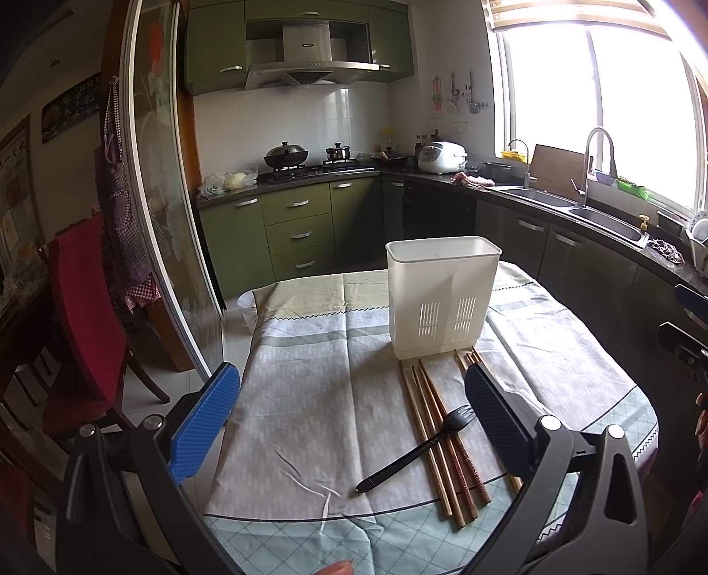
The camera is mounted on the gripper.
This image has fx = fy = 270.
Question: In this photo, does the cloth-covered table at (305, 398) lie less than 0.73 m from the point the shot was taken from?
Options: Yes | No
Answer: Yes

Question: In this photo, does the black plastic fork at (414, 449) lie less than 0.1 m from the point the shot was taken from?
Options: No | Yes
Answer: No

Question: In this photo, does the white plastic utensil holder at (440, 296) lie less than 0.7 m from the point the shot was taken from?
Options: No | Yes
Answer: Yes

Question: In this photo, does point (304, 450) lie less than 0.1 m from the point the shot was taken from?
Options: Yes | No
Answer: No

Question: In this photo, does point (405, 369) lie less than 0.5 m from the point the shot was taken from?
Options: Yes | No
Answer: Yes

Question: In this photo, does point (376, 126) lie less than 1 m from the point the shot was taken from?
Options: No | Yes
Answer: No

